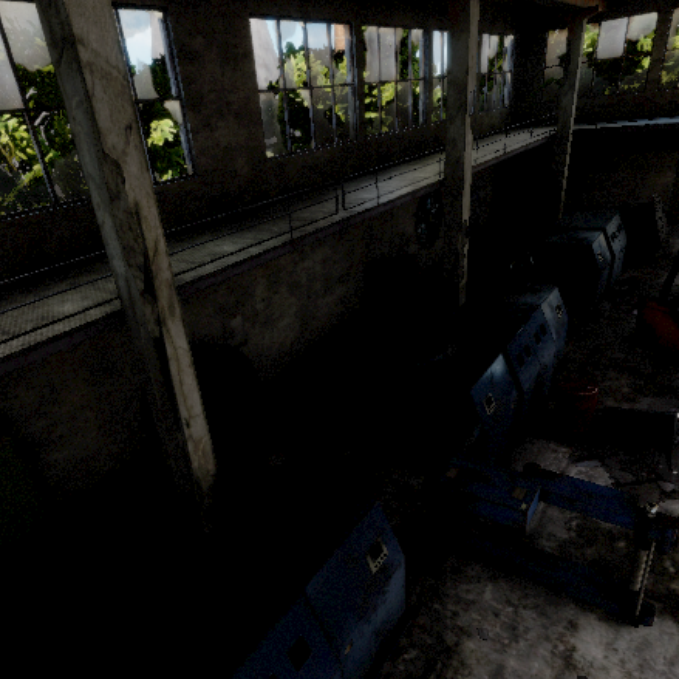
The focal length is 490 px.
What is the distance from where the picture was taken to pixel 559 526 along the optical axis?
7.52 m

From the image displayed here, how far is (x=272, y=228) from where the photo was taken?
29.1ft

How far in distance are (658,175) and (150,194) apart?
22399 mm

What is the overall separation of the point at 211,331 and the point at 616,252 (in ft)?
40.4

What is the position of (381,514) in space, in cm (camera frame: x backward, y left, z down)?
(-571, -46, 203)

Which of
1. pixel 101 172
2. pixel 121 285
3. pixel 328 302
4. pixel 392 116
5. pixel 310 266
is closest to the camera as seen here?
pixel 101 172

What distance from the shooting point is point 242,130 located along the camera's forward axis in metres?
9.94

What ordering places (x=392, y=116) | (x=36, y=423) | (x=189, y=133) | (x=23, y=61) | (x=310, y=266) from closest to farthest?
1. (x=36, y=423)
2. (x=189, y=133)
3. (x=310, y=266)
4. (x=23, y=61)
5. (x=392, y=116)

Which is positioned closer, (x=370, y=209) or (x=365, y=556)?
(x=365, y=556)

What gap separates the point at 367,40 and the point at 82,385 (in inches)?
869

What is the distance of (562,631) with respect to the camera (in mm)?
6036

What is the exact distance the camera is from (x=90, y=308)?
17.2 ft

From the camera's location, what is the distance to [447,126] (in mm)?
11734

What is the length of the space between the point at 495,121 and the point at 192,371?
1982 centimetres

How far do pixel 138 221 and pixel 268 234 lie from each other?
11.7ft

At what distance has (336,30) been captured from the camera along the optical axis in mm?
77247

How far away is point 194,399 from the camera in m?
6.08

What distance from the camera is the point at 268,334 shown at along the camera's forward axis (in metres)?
11.7

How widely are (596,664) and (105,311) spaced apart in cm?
683

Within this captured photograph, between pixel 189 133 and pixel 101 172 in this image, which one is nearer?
pixel 101 172

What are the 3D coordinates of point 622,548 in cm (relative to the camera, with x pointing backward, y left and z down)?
(-713, -387, 290)

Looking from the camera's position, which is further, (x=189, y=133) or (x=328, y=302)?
(x=328, y=302)

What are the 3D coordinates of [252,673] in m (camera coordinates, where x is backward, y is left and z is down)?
(-3.97, 0.74, 2.81)
